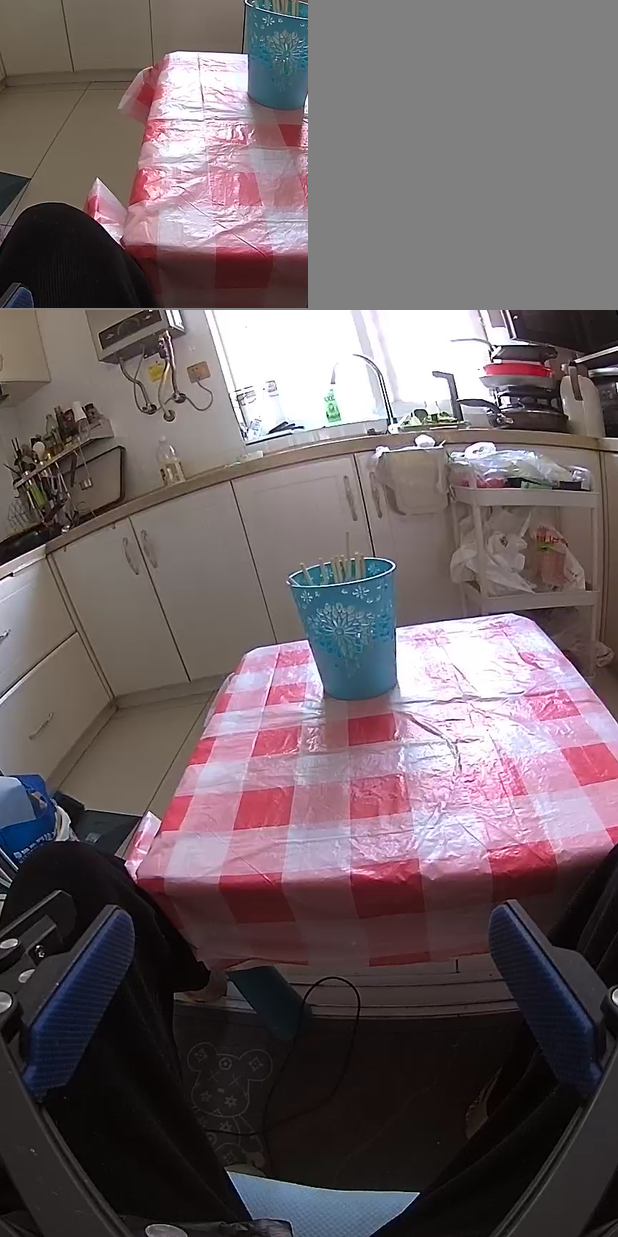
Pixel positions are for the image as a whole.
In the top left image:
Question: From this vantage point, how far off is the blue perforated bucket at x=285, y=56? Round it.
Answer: 46 cm.

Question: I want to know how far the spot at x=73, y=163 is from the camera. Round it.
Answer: 113 cm.

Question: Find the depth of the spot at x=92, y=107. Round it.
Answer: 140 cm.

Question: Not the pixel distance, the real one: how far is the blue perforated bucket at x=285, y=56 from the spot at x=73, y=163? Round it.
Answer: 84 cm.

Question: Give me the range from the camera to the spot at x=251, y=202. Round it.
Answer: 36 cm.

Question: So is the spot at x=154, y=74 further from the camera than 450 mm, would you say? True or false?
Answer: True.

